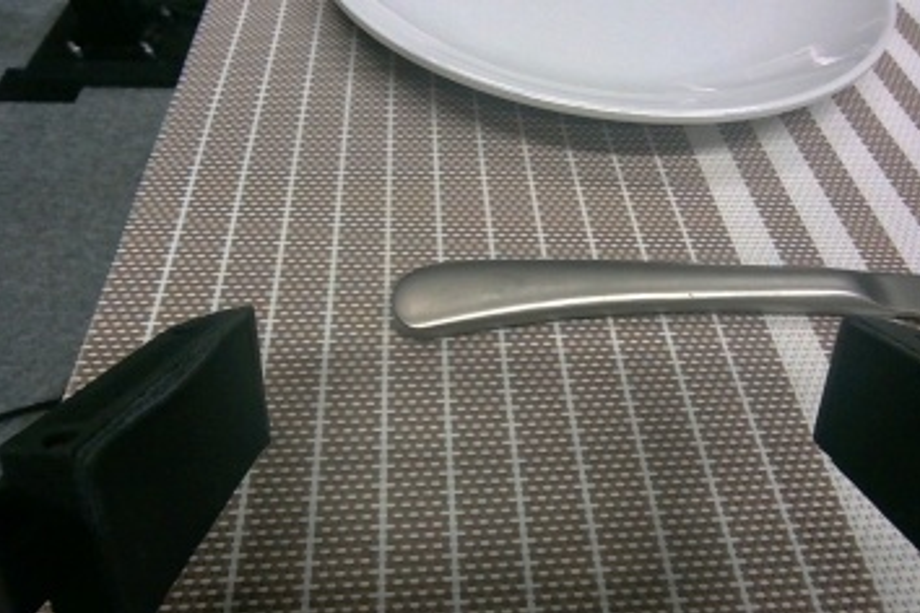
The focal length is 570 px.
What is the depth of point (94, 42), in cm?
112.1
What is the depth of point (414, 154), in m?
0.158
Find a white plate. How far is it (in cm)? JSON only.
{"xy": [656, 61], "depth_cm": 18.5}
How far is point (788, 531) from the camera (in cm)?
10.7
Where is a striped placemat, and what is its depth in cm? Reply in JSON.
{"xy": [567, 471], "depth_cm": 11.0}
